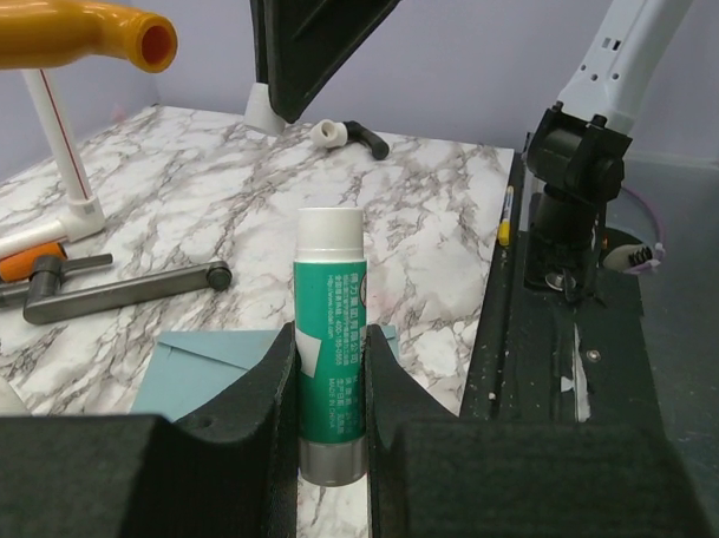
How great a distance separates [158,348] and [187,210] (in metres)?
0.249

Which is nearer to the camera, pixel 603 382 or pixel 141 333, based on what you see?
pixel 603 382

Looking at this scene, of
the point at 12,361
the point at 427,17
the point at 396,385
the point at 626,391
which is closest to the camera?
the point at 396,385

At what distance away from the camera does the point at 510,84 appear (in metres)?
0.743

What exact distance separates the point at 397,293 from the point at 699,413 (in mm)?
273

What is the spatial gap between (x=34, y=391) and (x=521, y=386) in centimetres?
41.0

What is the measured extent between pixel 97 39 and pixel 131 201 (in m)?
0.516

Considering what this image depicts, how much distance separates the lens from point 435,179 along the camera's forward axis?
2.209 feet

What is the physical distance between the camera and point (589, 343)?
16.50 inches

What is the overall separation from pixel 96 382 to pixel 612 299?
490 mm

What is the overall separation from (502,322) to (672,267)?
219 mm

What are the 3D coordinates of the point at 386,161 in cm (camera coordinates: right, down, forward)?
(4.2, -16.8, 72.4)

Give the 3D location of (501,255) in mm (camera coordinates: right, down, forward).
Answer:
(163, -16, 534)

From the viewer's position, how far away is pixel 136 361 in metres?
0.408

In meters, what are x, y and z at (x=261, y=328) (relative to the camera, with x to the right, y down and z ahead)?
(-0.093, 0.057, 0.439)

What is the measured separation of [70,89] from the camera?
0.774 metres

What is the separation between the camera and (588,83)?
435 millimetres

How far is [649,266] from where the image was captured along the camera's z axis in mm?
502

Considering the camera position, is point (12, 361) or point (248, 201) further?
point (248, 201)

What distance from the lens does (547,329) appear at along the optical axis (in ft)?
1.431

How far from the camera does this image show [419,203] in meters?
0.621

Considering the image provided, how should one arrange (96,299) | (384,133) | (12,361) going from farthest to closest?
1. (384,133)
2. (96,299)
3. (12,361)

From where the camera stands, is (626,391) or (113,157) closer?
(626,391)
